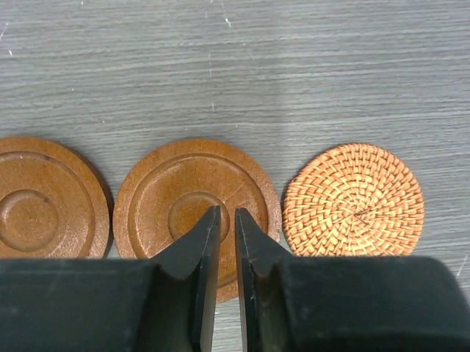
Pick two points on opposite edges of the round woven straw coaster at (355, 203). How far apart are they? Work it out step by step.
Physical size ≈ 9.7 cm
Edges: (285, 200), (422, 199)
Apparent size = √((422 - 285)² + (200 - 199)²) = 137 px
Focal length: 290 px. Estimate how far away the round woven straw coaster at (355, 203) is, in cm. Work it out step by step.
Distance = focal length · physical size / apparent size = 290 · 9.7 / 137 = 20.5 cm
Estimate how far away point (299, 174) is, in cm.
19.8
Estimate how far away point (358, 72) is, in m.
0.200
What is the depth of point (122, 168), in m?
0.194
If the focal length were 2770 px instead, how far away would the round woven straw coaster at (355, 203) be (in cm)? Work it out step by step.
Distance = focal length · physical size / apparent size = 2770 · 9.7 / 137 = 196.1 cm
